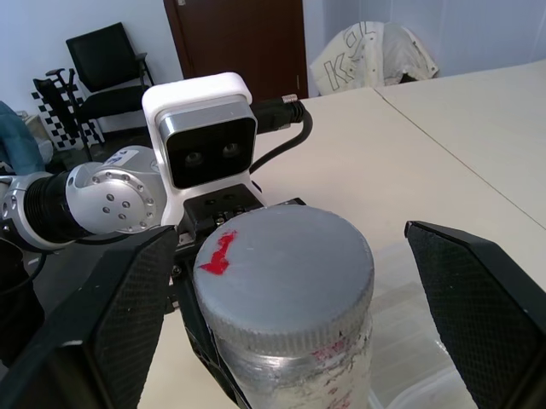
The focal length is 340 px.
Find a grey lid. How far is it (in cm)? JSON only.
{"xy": [293, 290], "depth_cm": 8.4}
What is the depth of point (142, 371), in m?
0.07
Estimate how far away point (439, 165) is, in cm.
45.5
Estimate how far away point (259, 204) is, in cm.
18.4
